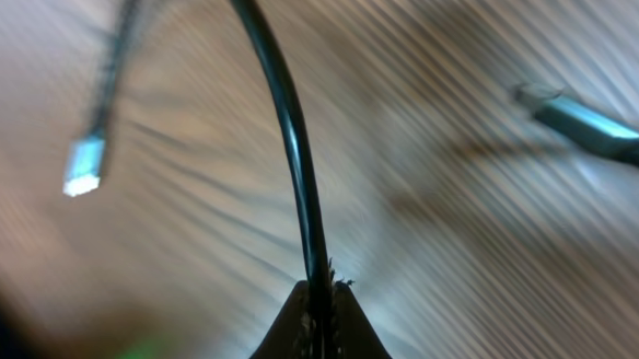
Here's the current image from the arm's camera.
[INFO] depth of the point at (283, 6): 12.8 cm
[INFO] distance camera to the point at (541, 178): 10.6 cm
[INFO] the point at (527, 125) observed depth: 10.5 cm
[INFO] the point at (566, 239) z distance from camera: 10.6 cm
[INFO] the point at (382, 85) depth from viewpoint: 12.0 cm
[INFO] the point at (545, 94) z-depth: 10.2 cm
